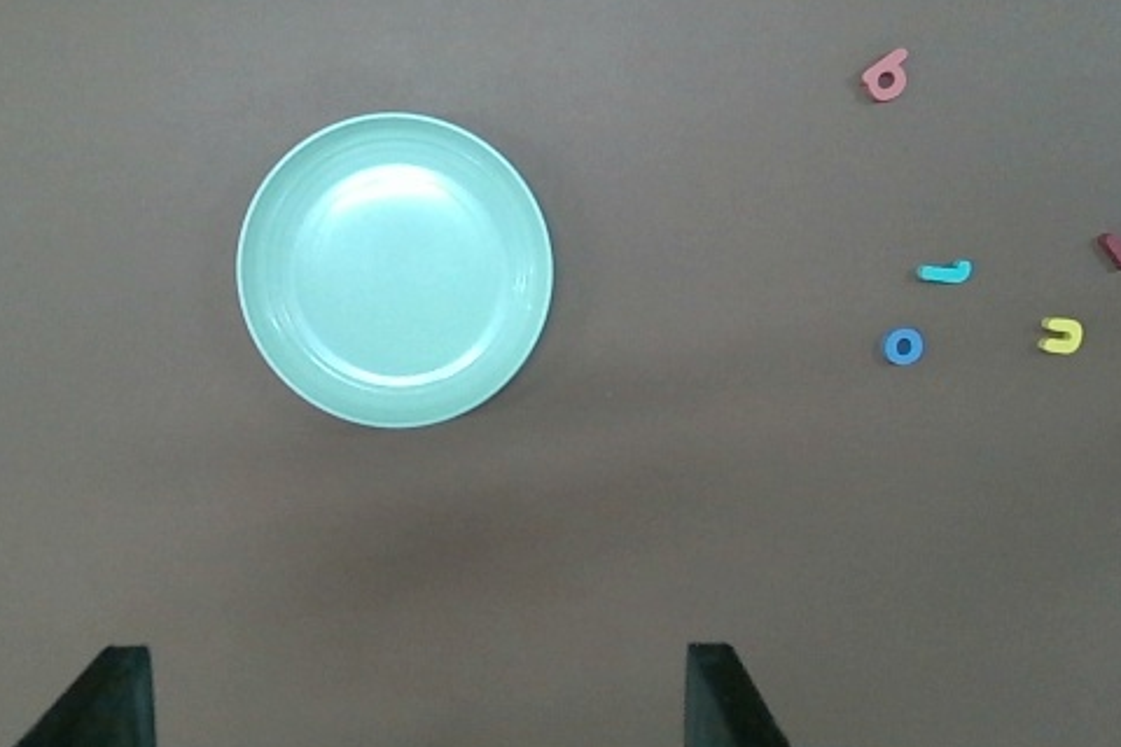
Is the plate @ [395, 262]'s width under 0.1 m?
no

